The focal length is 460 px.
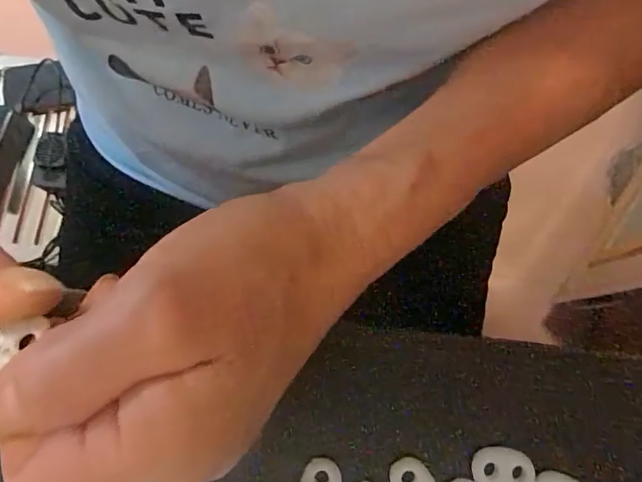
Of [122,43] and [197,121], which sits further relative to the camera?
[197,121]

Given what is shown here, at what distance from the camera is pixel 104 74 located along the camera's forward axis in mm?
270

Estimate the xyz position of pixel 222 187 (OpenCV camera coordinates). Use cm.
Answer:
(-6.2, -3.5, 29.5)

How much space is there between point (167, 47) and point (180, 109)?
0.061 m

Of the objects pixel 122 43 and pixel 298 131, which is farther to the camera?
pixel 298 131

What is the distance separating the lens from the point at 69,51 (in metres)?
0.276

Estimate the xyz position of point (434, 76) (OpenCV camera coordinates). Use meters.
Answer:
(0.050, -0.073, 0.199)

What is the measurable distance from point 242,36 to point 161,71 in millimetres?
55

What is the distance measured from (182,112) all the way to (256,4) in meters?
0.113

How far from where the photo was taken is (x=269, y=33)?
18.3 cm

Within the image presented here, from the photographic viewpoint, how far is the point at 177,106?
0.265 m

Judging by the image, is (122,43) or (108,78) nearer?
(122,43)

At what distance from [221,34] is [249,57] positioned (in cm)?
1.6

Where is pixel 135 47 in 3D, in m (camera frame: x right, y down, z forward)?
(-0.085, -0.089, 0.210)

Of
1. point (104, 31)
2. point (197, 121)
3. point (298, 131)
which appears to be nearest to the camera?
point (104, 31)

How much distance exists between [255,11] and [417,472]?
18.1 cm

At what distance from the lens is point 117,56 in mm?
219

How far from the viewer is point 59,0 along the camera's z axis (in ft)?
0.634

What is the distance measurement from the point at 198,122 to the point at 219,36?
0.263 ft

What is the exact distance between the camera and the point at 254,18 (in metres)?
0.176

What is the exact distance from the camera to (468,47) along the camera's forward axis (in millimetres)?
190

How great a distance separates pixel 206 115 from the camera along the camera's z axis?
0.261 m

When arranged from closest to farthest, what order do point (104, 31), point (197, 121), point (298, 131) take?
1. point (104, 31)
2. point (298, 131)
3. point (197, 121)
